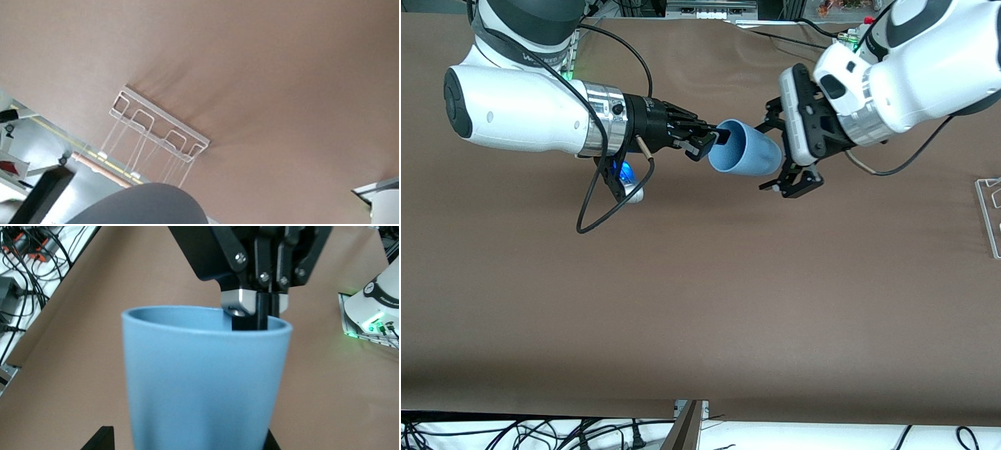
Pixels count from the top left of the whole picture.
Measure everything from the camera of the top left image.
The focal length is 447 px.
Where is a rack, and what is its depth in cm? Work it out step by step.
Pixel: (156, 136)
Edge pixels: (115, 121), (191, 170)
Span in pixels = √((191 − 115)² + (170 − 121)²) = 90 px
Real span ≈ 23.0 cm
Distance from the camera = focal length × real span / span in pixels = 447 × 23.0 / 90 = 114.2 cm
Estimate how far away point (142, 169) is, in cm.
127.3
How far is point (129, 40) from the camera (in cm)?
83.9
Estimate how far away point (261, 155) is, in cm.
101.2
